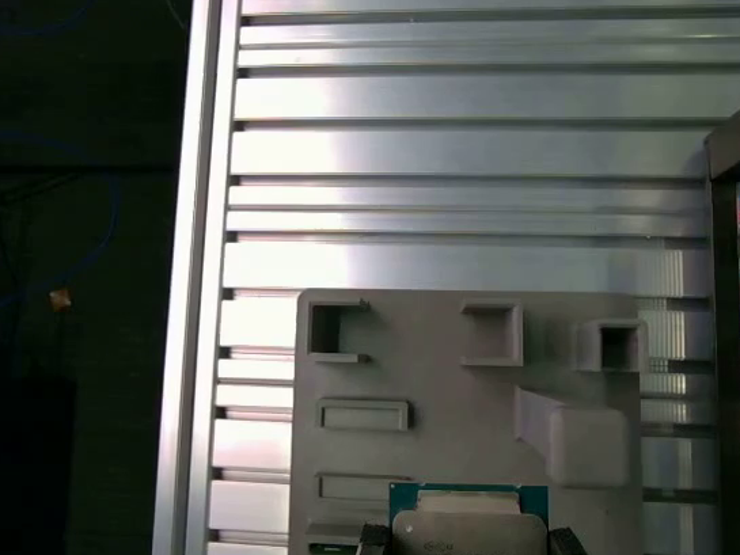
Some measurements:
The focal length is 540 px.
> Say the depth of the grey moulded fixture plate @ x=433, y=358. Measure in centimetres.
34
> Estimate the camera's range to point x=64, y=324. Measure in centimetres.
127
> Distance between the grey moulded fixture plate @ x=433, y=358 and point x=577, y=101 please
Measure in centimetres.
20
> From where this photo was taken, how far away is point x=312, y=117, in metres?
0.38
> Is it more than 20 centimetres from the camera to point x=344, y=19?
yes
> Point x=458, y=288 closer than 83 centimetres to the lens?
yes
